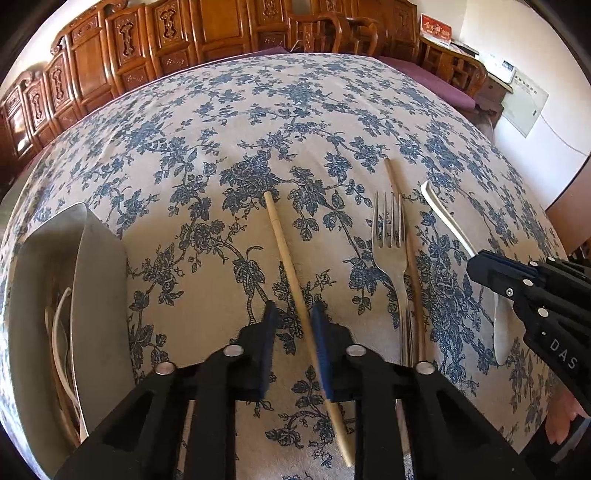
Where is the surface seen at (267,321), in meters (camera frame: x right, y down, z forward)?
(-0.013, 0.033, 0.103)

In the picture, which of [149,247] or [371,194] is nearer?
[149,247]

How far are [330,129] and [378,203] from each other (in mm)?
111

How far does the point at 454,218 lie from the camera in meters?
0.167

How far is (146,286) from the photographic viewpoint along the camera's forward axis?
134 millimetres

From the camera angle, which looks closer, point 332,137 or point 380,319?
point 380,319

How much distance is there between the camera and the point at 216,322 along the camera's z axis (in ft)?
0.412

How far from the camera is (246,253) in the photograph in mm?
148

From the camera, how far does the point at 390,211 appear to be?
167 millimetres

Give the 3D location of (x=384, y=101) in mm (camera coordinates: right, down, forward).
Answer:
(136, -229, 273)

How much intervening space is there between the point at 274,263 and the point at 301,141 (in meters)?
0.134

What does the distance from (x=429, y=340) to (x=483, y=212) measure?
0.515 feet

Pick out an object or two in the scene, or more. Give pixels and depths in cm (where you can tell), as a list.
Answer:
- steel fork [392, 251]: 14.9 cm
- darker chopstick [393, 177]: 18.2 cm
- light bamboo chopstick [284, 255]: 14.5 cm
- grey utensil tray [96, 281]

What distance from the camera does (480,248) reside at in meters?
0.154

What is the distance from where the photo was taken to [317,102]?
25.5 cm

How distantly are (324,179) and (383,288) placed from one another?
10.0cm

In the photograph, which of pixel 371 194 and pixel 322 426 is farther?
pixel 371 194

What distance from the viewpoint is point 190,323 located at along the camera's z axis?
0.407 ft
